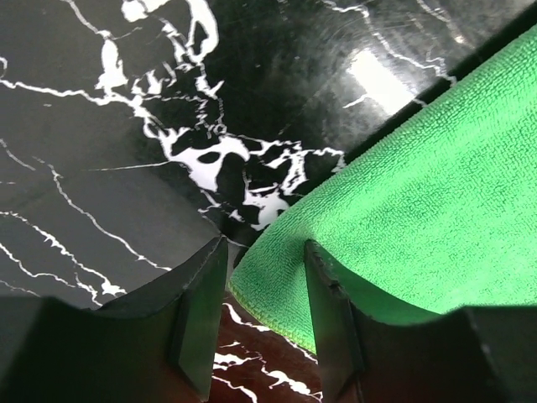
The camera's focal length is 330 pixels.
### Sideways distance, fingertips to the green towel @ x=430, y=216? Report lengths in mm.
right by 70 millimetres

